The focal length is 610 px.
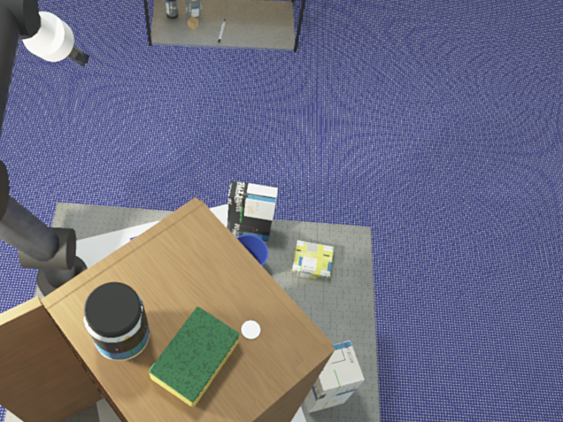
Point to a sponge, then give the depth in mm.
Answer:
(195, 356), 689 mm

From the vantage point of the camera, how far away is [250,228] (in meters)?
1.324

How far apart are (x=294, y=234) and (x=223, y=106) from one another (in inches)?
45.00

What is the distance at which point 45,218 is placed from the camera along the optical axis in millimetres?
2073

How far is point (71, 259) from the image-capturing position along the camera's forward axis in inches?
44.87

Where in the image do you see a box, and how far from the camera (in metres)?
(335, 379), 1.046 metres

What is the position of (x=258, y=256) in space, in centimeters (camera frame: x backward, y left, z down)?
(-130.9, 5.1, 9.8)

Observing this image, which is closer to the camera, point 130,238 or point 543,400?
point 130,238

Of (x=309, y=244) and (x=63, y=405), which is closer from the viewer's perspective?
(x=63, y=405)

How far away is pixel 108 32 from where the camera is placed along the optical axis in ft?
8.317

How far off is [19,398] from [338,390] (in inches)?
20.89

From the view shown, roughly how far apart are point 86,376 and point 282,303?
0.445 meters

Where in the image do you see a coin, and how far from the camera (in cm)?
[250, 329], 74.2 cm

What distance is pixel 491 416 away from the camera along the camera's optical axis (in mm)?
1899

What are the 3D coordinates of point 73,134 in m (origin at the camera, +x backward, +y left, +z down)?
(-2.260, 0.786, -0.290)

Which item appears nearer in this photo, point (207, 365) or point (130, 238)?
point (207, 365)

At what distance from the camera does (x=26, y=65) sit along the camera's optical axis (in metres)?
2.400

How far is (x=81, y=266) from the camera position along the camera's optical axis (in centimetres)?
125.6

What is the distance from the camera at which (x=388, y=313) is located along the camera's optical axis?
80.04 inches

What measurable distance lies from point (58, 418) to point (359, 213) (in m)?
1.364
